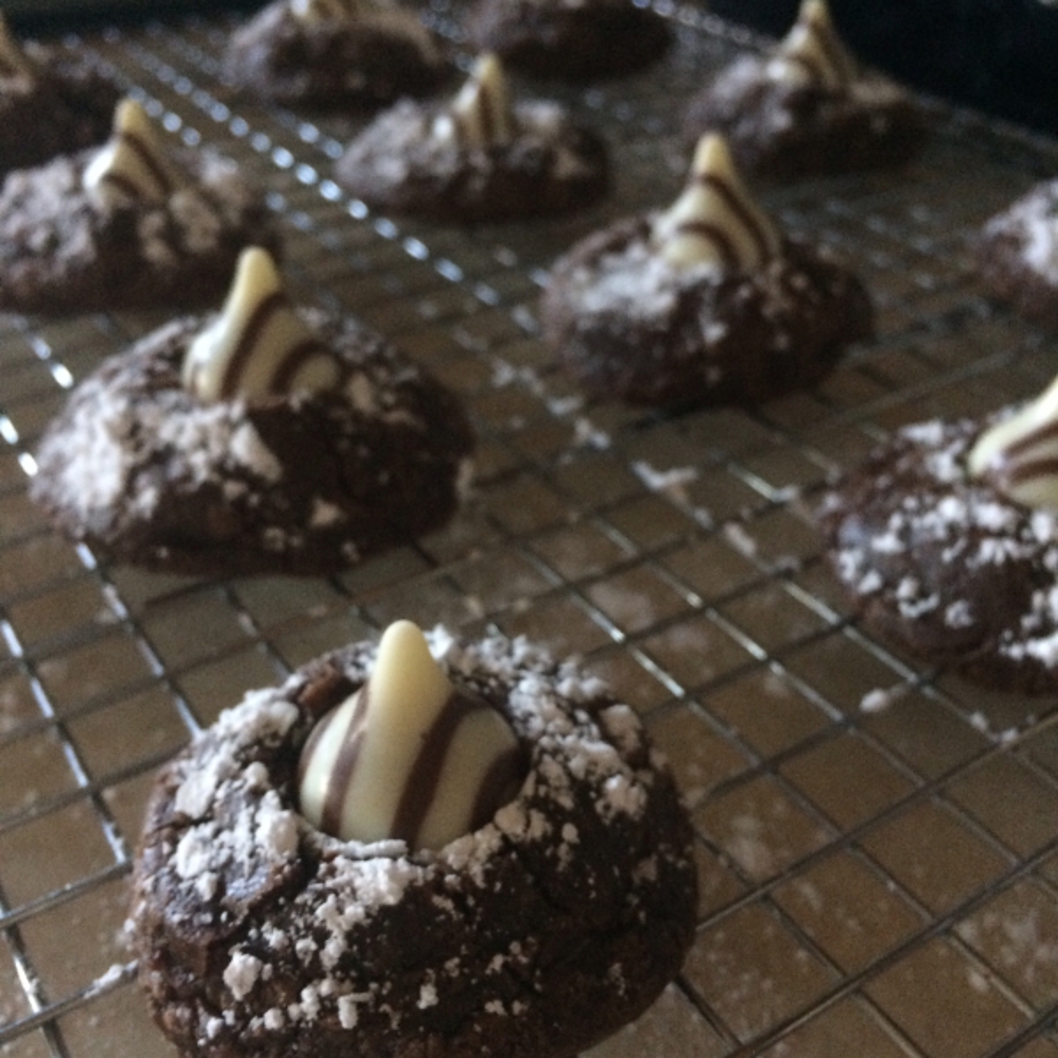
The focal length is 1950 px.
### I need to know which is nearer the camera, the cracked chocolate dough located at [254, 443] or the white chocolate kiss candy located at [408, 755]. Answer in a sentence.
The white chocolate kiss candy is nearer.

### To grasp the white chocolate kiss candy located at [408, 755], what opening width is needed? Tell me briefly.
roughly 21 mm

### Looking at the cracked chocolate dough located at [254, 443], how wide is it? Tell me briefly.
About 54 mm across.

